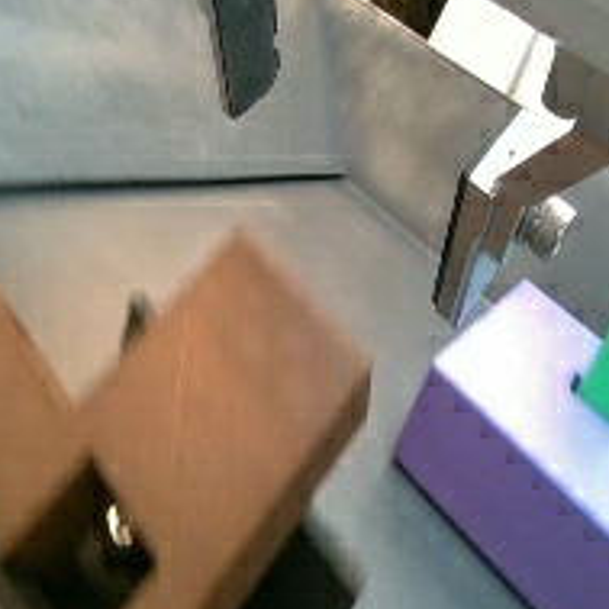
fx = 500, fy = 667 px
1. What's the distance from my viewpoint to point (475, 433), in meters? Roughly is fine. Number only.
0.25
2. Tell me if point (549, 494) is beyond 0.37 m from the camera. Reply YES or NO.
NO
3. Could you work out the distance between point (546, 291) and point (475, 433), in meters? Roughly is fine. Number only.
0.31
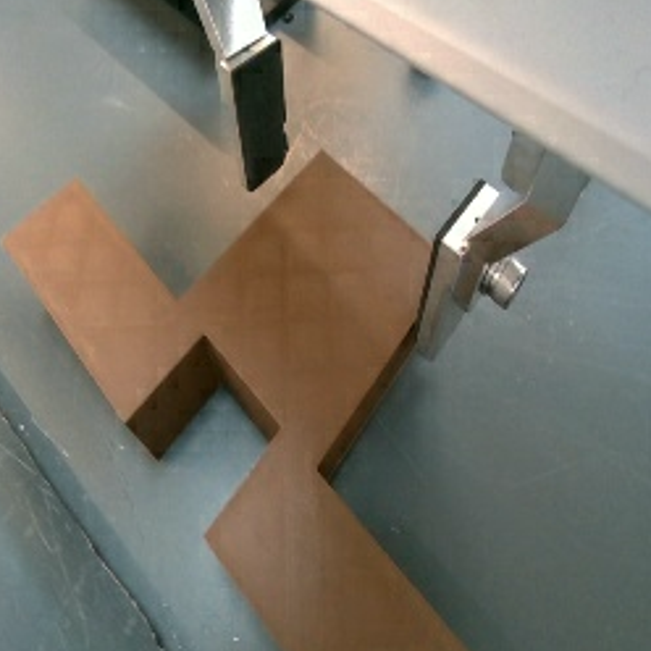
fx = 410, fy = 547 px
4. What's the distance from my viewpoint to point (127, 500), in meters? Roughly is fine. Number only.
0.14
5. Tell me if point (229, 321) is beyond 0.08 m from the camera. Reply YES or NO.
YES
6. Could you work out the distance between point (431, 389) and point (127, 500), in meters? Roughly is fine. Number only.
0.11
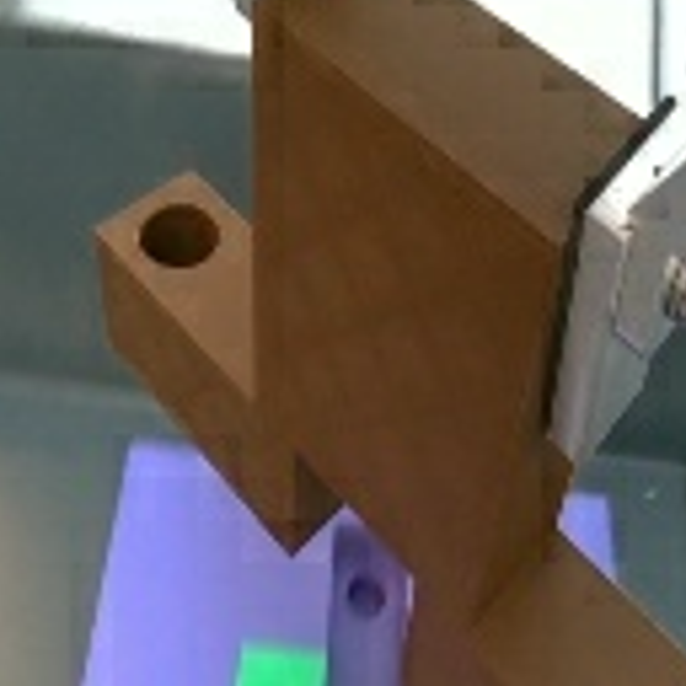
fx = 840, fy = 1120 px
7. What's the distance from my viewpoint to point (136, 661), in meters? Roughly is fine. Number only.
0.34
8. Tell me if point (581, 211) is beyond 0.2 m from the camera. Reply YES or NO.
NO
9. Could you work out the distance between point (286, 495) and point (576, 501), in meters? Roughly is fine. Number only.
0.25
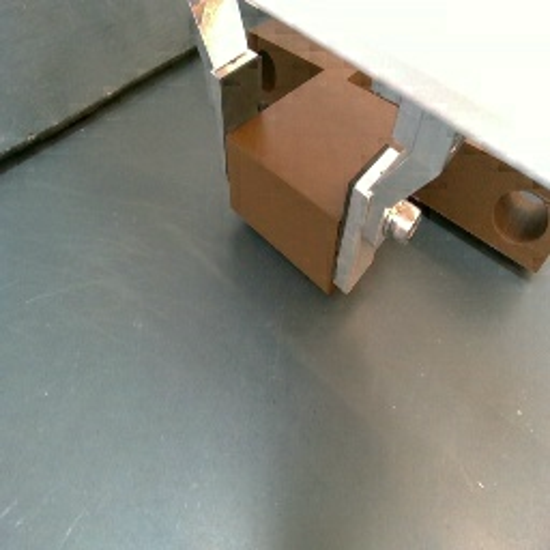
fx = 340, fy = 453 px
10. What's the distance from my viewpoint to point (114, 140), in meters? Roughly is fine. Number only.
0.21
11. Tell me if point (196, 31) is beyond 0.2 m from the camera. Reply YES or NO.
NO
12. Could you work out the distance between point (443, 269) and point (181, 409), in meters? Roughly is fine. Number only.
0.12
